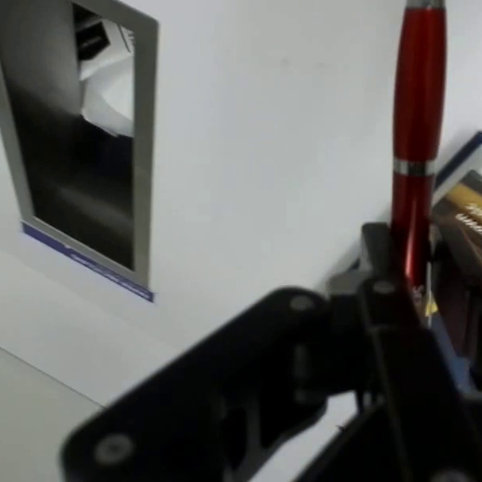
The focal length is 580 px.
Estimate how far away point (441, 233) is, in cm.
15.8
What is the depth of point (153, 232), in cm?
56.1
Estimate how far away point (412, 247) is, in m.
0.158
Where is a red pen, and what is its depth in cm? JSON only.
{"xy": [421, 70], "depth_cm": 14.5}
